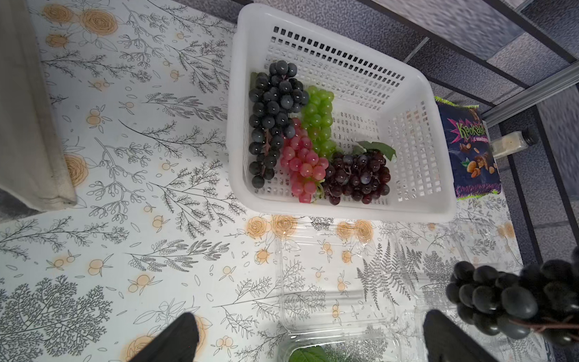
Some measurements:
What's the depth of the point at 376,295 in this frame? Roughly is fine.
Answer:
Roughly 374 mm.
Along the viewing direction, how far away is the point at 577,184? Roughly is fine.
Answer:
Roughly 514 mm.
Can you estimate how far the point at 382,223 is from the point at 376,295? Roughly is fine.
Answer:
Roughly 117 mm.
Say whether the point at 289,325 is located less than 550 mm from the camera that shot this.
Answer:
Yes.
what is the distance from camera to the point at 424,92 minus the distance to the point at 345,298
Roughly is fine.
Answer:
Roughly 62 mm.
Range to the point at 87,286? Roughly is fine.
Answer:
Roughly 261 mm.
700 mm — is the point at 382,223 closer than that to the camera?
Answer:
Yes.
